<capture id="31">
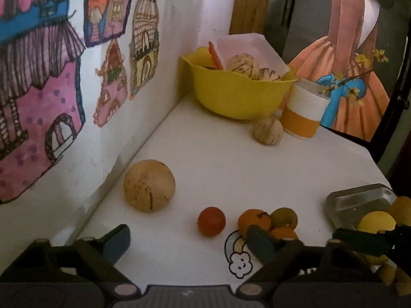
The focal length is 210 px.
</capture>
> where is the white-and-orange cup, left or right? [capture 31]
Right.
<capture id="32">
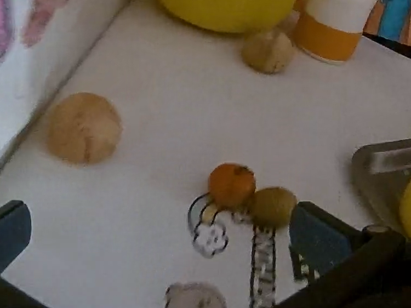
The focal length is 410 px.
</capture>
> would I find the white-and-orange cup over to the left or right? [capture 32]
Right.
